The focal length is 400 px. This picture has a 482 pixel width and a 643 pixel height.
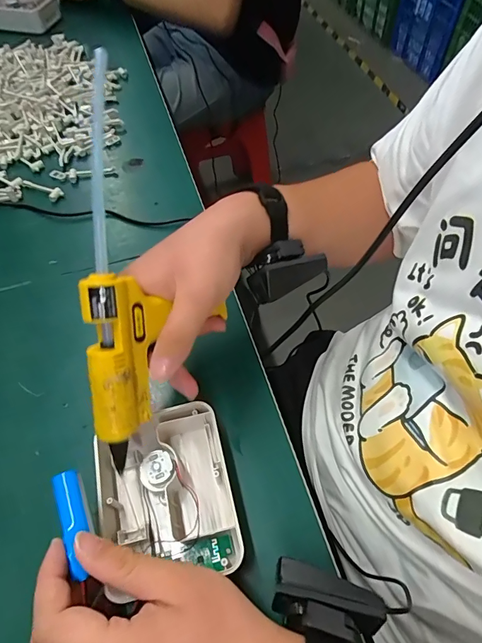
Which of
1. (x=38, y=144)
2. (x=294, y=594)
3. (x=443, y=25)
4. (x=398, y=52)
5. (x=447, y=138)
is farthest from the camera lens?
(x=398, y=52)

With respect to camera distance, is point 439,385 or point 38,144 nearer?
point 439,385

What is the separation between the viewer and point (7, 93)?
2.173ft

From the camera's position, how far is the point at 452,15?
72.20 inches

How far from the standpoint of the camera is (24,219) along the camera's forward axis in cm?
52.7

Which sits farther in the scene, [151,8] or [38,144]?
[151,8]

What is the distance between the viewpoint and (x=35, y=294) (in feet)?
1.512

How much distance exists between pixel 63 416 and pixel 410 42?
260.3cm

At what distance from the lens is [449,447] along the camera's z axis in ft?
1.029

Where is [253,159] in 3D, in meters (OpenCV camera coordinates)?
(0.053, -0.700, 1.756)

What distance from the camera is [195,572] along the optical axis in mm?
244

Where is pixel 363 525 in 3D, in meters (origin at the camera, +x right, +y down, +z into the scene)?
(0.116, 0.193, 0.375)

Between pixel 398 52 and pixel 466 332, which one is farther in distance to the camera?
pixel 398 52

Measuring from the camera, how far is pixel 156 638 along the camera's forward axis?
0.203m

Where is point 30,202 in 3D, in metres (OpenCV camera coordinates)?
(-0.287, -0.162, 0.547)

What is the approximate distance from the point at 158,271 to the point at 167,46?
1198 mm

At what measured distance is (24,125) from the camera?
62.0 cm

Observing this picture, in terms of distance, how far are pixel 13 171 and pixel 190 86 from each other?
558 millimetres

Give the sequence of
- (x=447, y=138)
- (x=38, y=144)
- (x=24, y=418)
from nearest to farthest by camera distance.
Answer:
(x=447, y=138)
(x=24, y=418)
(x=38, y=144)

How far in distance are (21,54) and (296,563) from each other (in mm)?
945

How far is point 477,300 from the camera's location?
260 millimetres

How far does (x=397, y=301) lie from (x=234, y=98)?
2.992 feet

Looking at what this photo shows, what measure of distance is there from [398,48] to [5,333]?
261.9 cm
